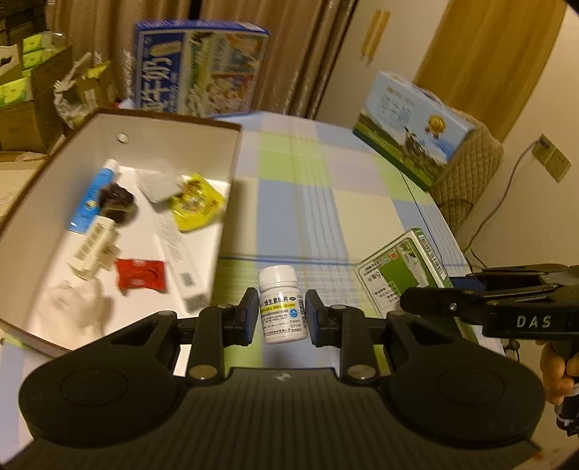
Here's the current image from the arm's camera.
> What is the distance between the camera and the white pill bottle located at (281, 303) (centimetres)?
14.3 centimetres.
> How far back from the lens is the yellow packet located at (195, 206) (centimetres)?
37.6 centimetres.
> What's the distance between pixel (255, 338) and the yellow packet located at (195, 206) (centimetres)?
20.4 centimetres.
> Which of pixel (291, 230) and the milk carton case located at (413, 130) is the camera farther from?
The milk carton case located at (413, 130).
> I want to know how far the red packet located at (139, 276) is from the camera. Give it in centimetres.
28.0 centimetres.
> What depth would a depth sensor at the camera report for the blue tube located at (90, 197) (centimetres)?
33.4 centimetres.
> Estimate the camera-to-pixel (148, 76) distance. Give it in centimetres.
40.7 centimetres.
